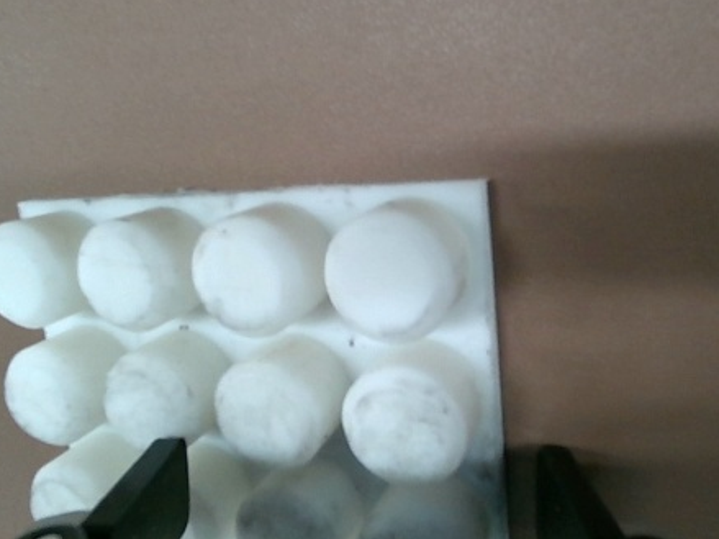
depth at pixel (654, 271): 0.124 m
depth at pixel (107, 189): 0.171 m
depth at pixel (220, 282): 0.134 m
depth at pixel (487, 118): 0.129 m
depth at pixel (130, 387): 0.152 m
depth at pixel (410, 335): 0.123 m
